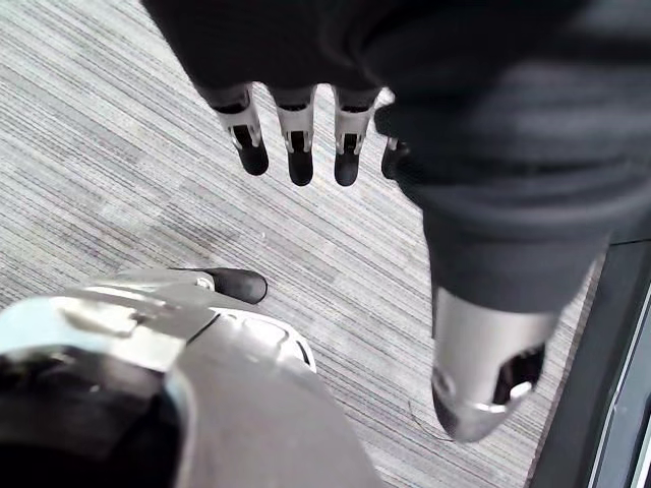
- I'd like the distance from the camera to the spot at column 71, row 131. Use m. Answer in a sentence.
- The range from the camera to the spot at column 71, row 131 is 0.532 m.
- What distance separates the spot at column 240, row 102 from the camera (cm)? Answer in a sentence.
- From the lens, the spot at column 240, row 102 is about 12.5 cm away.
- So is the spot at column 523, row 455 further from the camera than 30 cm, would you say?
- Yes
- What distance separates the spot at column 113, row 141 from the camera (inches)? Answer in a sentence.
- In camera coordinates, the spot at column 113, row 141 has a depth of 21.5 in.
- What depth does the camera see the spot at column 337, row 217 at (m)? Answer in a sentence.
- The camera is separated from the spot at column 337, row 217 by 0.638 m.
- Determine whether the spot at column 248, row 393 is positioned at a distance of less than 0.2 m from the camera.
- Yes
